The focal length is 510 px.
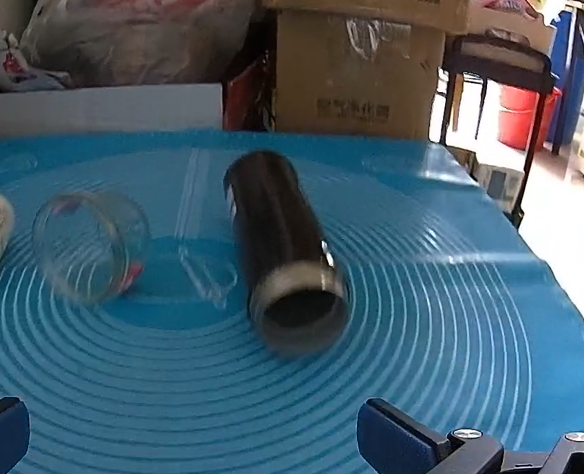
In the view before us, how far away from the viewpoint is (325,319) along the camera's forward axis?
32.3 centimetres

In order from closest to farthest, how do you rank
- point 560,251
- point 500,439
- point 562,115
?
point 500,439
point 560,251
point 562,115

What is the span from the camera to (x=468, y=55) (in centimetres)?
73.8

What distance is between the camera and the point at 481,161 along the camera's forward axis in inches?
32.56

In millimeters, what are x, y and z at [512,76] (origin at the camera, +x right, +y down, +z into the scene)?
(359, -259, 746)

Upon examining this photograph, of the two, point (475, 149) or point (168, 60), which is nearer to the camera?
point (168, 60)

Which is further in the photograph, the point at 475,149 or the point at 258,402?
the point at 475,149

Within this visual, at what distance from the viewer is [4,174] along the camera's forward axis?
545mm

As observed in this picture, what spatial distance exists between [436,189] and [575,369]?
291mm

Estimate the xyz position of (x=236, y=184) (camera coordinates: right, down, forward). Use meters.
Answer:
(-0.045, -0.044, 0.423)

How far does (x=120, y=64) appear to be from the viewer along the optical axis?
0.67m

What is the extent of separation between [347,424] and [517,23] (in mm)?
720

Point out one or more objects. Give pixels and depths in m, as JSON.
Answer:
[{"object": "black tumbler", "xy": [285, 249], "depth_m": 0.321}]

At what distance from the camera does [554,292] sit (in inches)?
16.37

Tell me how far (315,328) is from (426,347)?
0.277ft

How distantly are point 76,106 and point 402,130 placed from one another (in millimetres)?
470

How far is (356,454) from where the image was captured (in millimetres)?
262

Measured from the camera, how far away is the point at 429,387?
0.31 m
